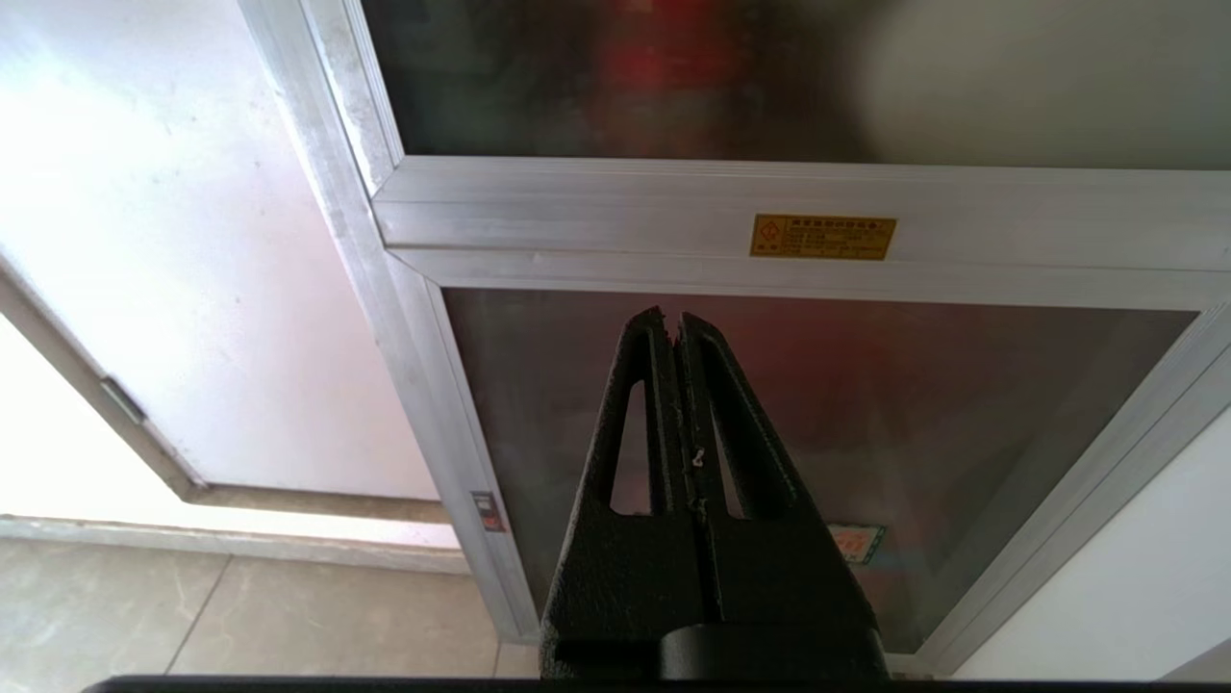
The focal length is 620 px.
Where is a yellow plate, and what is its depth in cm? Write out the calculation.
Location: (823, 236)
Edge pixels: (751, 235), (892, 239)
Apparent span = sqrt((892 - 751)**2 + (239 - 235)**2) = 141 px
Physical span ~ 8.8 cm
Depth = focal length * physical span / apparent span = 620 * 8.8 / 141 = 38.7 cm
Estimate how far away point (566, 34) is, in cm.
33.5
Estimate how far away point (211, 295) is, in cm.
81.1
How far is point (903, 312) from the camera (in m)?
0.43
